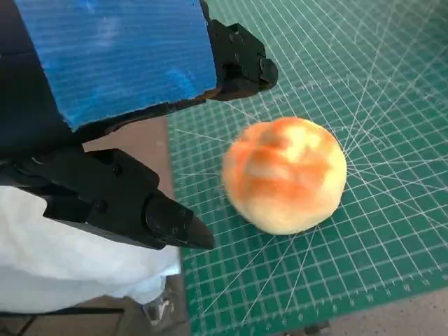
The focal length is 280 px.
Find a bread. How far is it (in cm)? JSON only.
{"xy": [283, 173], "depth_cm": 14.0}
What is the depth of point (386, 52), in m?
0.22
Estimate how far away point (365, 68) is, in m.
0.22
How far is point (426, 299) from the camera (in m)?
0.13
